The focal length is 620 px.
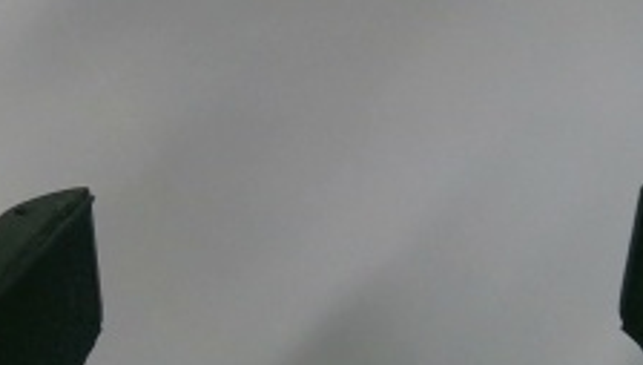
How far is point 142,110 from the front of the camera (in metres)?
0.196

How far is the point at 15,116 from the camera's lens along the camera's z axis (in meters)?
0.201

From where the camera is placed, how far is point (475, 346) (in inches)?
5.82

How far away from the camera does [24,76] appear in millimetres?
210

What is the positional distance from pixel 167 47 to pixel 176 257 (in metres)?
0.079

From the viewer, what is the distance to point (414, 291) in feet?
0.512

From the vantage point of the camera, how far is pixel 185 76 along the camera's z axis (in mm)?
202

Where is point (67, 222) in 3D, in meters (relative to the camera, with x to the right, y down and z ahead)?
(-0.036, 0.006, 0.086)

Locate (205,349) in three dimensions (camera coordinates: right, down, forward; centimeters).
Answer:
(-2.9, 4.2, 15.4)

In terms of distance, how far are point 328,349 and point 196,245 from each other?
4.6 centimetres

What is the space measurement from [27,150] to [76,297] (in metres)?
0.123

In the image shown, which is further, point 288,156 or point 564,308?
point 288,156

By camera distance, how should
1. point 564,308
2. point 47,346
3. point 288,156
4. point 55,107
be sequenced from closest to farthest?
1. point 47,346
2. point 564,308
3. point 288,156
4. point 55,107

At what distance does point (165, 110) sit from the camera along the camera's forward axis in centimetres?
19.5

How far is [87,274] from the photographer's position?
92mm

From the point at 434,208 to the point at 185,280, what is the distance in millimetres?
69

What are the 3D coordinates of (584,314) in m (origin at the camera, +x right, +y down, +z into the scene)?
(0.062, 0.031, 0.149)

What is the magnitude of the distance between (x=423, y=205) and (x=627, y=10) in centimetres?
9.3

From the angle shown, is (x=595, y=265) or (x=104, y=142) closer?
(x=595, y=265)

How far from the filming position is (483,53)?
19.2 centimetres

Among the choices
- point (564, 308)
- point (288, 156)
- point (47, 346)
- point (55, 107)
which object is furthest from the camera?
point (55, 107)

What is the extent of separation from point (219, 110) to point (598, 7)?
122 millimetres

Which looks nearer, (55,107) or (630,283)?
(630,283)
